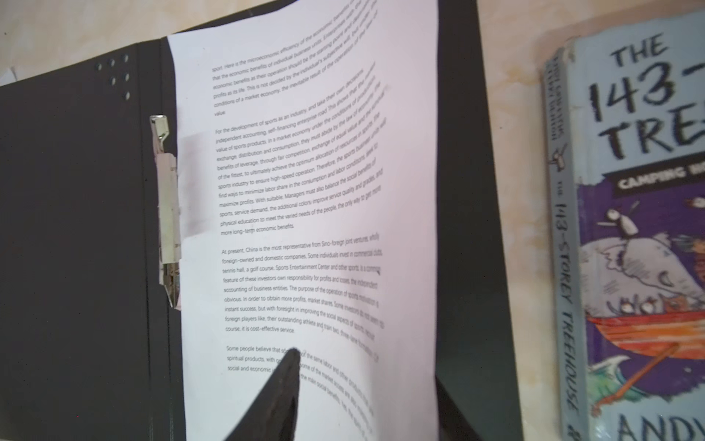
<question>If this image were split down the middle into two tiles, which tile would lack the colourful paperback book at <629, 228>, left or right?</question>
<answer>left</answer>
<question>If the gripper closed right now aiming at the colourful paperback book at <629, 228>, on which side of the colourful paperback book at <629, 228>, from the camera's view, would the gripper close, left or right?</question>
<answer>left</answer>
